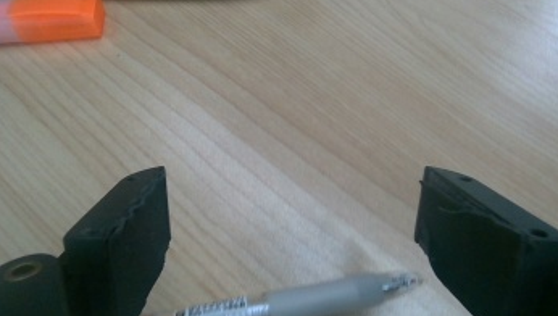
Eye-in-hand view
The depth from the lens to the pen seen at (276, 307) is 11 centimetres.
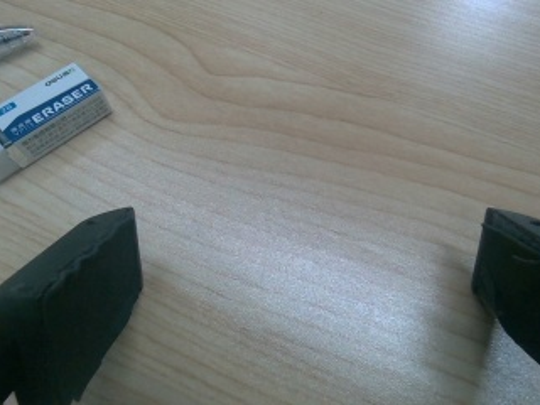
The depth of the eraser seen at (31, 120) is 11 centimetres.
